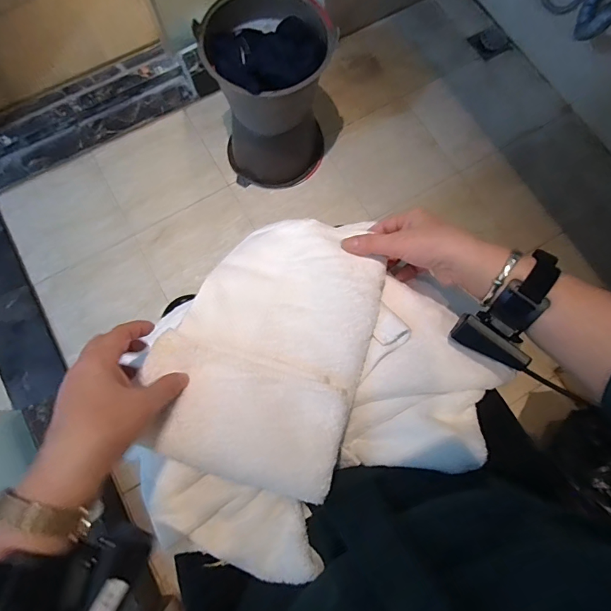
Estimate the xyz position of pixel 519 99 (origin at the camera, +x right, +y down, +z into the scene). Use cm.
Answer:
(65.6, -63.3, 122.3)

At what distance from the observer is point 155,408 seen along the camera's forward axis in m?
0.31

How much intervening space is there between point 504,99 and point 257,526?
4.556 feet

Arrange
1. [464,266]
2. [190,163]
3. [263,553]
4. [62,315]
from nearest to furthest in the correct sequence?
[263,553]
[464,266]
[62,315]
[190,163]

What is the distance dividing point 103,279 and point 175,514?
35.37 inches

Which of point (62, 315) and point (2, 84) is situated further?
point (2, 84)

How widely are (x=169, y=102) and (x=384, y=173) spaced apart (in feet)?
2.21

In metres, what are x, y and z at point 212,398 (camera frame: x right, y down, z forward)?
(-0.081, 0.081, 0.349)

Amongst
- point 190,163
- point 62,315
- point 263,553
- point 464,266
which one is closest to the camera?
point 263,553

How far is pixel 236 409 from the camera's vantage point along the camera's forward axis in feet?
1.12

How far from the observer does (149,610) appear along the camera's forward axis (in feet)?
2.65

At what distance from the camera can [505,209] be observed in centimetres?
111.6

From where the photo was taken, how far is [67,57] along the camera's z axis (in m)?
1.25

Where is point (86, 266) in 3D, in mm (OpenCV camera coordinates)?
(-605, -107, 1100)

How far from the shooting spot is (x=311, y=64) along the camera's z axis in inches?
31.20

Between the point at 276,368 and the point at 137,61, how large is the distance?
126.1 cm

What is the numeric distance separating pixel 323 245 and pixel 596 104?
1258mm

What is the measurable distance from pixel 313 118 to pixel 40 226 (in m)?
0.82

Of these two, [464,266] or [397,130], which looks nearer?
[464,266]

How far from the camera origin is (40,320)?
1.05 metres

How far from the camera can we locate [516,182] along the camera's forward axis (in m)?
1.13

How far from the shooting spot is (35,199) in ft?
3.69
